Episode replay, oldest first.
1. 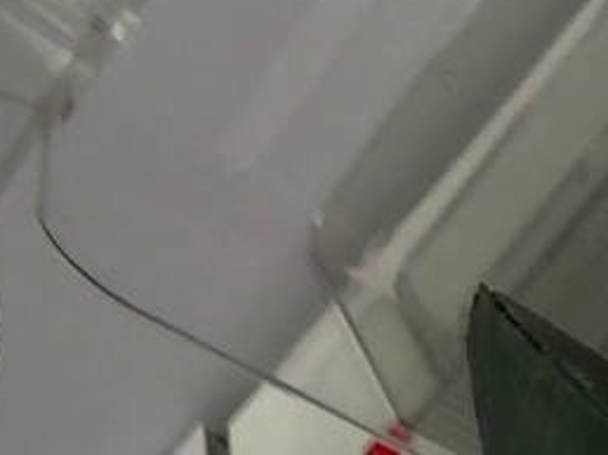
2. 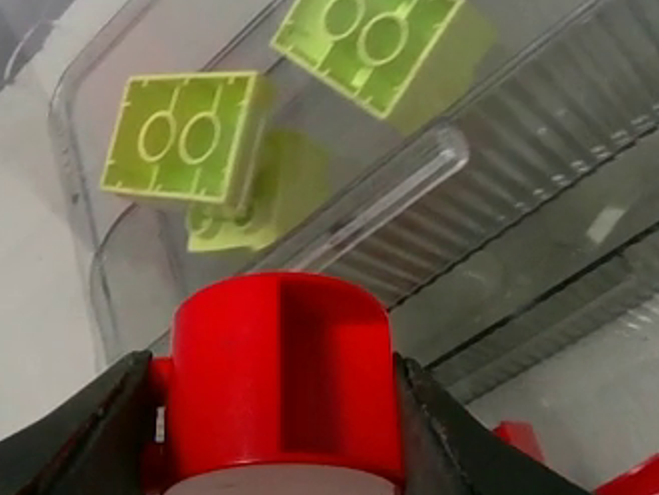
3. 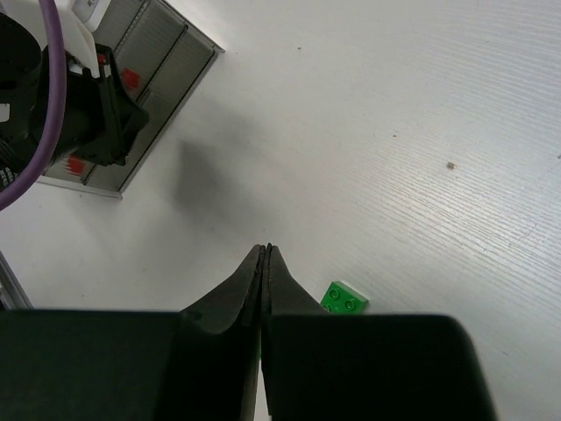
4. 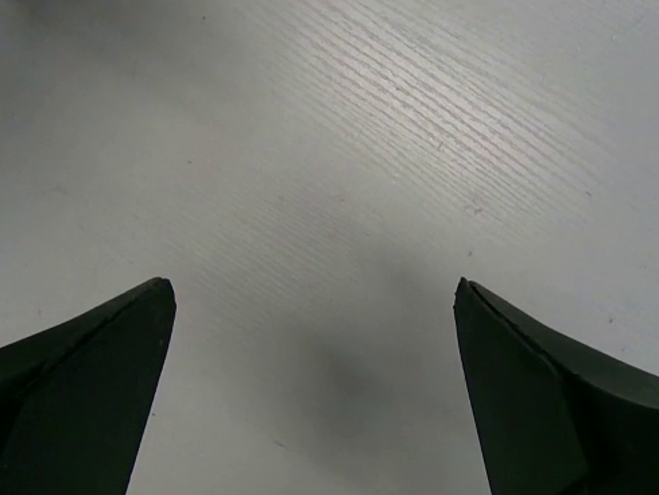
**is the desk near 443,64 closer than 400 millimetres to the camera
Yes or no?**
Yes

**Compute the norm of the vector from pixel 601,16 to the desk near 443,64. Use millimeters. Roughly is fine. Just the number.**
82

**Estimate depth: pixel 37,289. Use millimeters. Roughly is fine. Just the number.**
333

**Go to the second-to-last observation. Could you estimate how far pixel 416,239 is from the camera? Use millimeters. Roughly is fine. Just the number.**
289

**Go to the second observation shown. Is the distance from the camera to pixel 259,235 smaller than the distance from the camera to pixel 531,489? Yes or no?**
No

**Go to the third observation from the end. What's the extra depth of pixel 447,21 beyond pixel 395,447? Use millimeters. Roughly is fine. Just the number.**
58

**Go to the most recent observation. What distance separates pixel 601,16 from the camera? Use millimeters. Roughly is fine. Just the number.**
263

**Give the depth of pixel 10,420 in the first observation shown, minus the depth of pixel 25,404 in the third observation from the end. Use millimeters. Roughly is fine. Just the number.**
686

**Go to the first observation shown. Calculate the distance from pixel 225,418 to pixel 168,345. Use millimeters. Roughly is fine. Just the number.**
104

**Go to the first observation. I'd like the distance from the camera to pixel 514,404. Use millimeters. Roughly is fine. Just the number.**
122

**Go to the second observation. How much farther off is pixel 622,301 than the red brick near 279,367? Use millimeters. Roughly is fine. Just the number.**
143

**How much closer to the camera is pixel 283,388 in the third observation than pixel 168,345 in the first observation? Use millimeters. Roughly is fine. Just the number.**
844

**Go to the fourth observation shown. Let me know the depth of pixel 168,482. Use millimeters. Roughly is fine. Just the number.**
333

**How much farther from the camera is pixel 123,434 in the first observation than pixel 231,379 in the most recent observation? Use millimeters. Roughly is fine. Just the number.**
602

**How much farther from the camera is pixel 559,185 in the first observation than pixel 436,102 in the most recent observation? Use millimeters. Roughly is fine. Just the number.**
84

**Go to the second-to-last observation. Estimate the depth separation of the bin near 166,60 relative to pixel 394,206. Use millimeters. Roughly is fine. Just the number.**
89

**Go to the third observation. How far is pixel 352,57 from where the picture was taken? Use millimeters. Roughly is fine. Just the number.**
343

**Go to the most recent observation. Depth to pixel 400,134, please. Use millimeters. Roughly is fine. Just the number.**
287

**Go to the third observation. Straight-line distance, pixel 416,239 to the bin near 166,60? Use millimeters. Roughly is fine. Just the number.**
331

